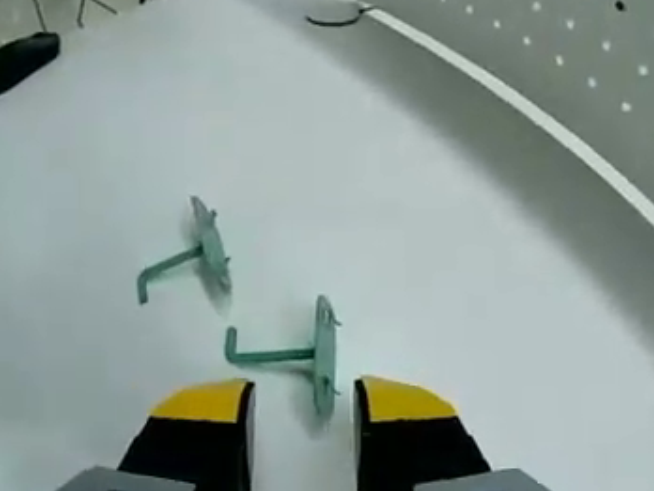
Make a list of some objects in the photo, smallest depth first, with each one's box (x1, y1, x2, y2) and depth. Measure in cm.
green metal hook: [224, 295, 340, 421]; 12.8 cm
green metal hook: [137, 196, 231, 305]; 15.4 cm

